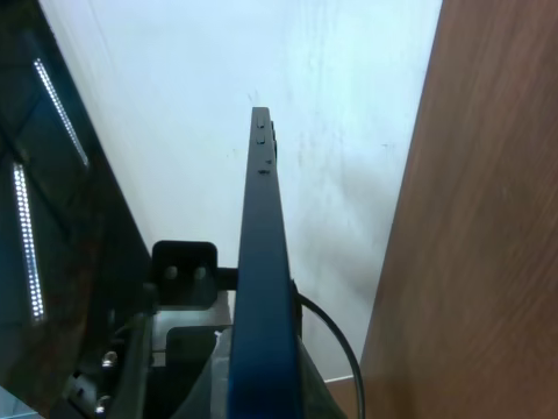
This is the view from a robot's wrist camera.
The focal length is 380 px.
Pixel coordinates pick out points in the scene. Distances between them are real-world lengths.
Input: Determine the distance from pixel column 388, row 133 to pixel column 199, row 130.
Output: 23.3 cm
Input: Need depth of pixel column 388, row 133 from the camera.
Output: 47.5 cm
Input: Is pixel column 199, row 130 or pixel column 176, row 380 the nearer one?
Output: pixel column 176, row 380
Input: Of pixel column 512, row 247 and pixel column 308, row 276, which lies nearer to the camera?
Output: pixel column 512, row 247
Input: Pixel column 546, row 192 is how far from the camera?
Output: 29.0 cm
